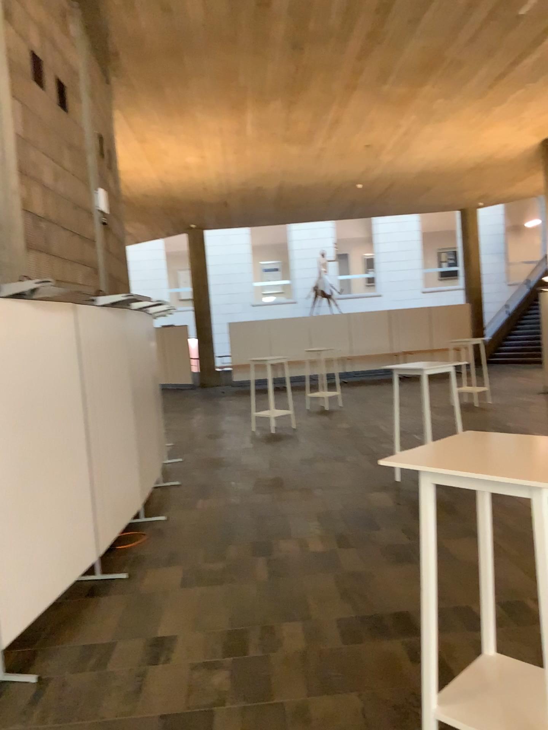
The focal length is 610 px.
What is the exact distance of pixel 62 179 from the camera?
16.1ft

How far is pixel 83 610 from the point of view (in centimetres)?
368

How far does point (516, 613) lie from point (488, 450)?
1629mm

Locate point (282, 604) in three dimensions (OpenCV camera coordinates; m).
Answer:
(0.06, 1.46, 3.57)

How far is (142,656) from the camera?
313 cm

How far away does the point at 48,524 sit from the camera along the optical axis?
3.57 metres

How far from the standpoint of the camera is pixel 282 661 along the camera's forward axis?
298cm

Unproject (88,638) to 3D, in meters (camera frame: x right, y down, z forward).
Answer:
(-1.02, 1.55, 3.34)

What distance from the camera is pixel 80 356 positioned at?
425 centimetres

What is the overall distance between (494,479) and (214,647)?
203 centimetres

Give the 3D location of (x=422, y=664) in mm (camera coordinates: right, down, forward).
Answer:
(501, 1030, 2029)

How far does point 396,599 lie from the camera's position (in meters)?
3.51

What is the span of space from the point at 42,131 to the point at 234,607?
3.59 meters

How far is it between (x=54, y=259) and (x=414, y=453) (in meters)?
3.46

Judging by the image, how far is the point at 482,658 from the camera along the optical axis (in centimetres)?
234

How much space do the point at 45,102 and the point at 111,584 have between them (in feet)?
11.5

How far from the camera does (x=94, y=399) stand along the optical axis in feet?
14.6
